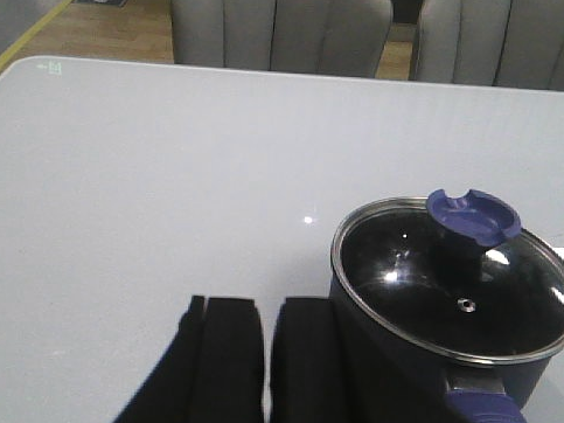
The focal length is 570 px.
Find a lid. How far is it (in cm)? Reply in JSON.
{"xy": [450, 274], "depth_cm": 38.0}
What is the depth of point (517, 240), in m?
0.421
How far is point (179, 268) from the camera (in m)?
0.514
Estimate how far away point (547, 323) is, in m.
0.368
